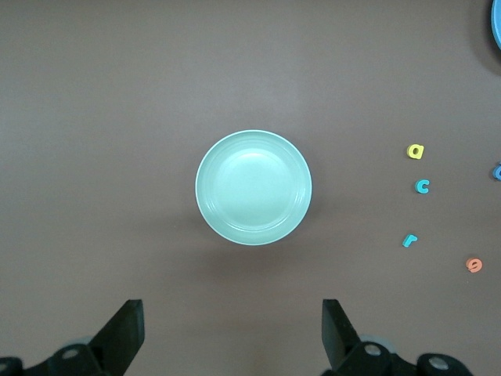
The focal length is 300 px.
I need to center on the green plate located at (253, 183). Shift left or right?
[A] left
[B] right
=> B
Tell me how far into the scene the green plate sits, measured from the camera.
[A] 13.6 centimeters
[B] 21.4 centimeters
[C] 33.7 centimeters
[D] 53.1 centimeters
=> D
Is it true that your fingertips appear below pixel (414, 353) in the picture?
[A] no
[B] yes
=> A
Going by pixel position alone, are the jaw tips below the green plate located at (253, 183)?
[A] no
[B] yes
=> B
